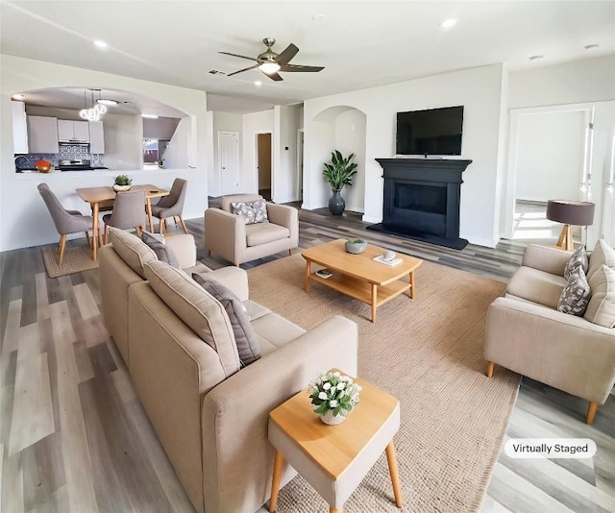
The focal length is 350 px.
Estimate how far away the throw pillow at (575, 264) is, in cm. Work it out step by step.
Opposite edges: (584, 247), (565, 279)
Real size ≈ 29.1 cm
Apparent size = √((584 − 565)² + (279 − 247)²) = 37 px
Depth = focal length × real size / apparent size = 350 × 29.1 / 37 = 275.3 cm
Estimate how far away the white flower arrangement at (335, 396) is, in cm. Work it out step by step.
Opposite edges: (309, 391), (360, 391)
Real size ≈ 18.1 cm
Apparent size = 360 − 309 = 51 px
Depth = focal length × real size / apparent size = 350 × 18.1 / 51 = 124.2 cm
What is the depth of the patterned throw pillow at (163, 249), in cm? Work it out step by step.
Opposite edges: (145, 230), (177, 268)
Real size ≈ 33.4 cm
Apparent size = √((177 − 145)² + (268 − 230)²) = 50 px
Depth = focal length × real size / apparent size = 350 × 33.4 / 50 = 233.8 cm
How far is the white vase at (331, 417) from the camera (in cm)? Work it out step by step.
Opposite edges: (319, 415), (343, 422)
Real size ≈ 8.7 cm
Apparent size = √((343 − 319)² + (422 − 415)²) = 25 px
Depth = focal length × real size / apparent size = 350 × 8.7 / 25 = 121.8 cm
